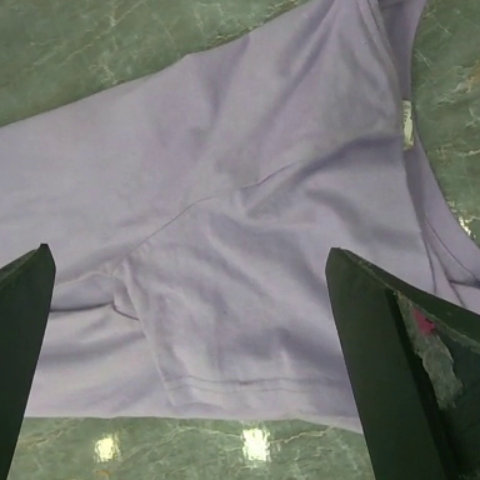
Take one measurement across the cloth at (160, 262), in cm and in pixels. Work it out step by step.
Physical span ≈ 24.6 cm
Edges: (88, 98), (229, 417)
Apparent span = √((229 - 88)² + (417 - 98)²) = 349 px
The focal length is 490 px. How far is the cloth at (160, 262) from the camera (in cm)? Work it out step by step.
Depth = focal length · physical span / apparent span = 490 · 24.6 / 349 = 34.5 cm
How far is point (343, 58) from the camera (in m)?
0.263
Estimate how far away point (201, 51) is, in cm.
33.6
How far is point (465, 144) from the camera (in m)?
0.275
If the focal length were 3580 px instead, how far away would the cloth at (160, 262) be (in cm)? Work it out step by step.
Depth = focal length · physical span / apparent span = 3580 · 24.6 / 349 = 252.3 cm
